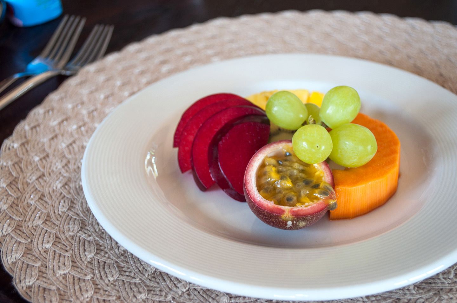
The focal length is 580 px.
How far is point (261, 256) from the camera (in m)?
0.319
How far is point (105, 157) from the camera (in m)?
0.387
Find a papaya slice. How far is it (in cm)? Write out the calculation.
Location: (369, 175)
Edge pixels: (348, 217), (390, 129)
Size in the image = √((390 − 348)² + (217 − 129)²) = 98 px
True size ≈ 6.1 cm
Distance from the camera = focal length × true size ÷ size in the image = 580 × 6.1 ÷ 98 = 36.1 cm
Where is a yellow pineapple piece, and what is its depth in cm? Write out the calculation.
Location: (267, 95)
Edge pixels: (248, 99), (309, 93)
Size in the image = √((309 − 248)² + (99 − 93)²) = 61 px
True size ≈ 4.7 cm
Distance from the camera = focal length × true size ÷ size in the image = 580 × 4.7 ÷ 61 = 44.7 cm
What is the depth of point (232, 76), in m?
0.473
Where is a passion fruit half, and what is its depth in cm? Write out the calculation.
Location: (288, 187)
Edge pixels: (248, 164), (332, 209)
Size in the image = √((332 − 248)² + (209 − 164)²) = 95 px
True size ≈ 5.7 cm
Distance from the camera = focal length × true size ÷ size in the image = 580 × 5.7 ÷ 95 = 34.8 cm
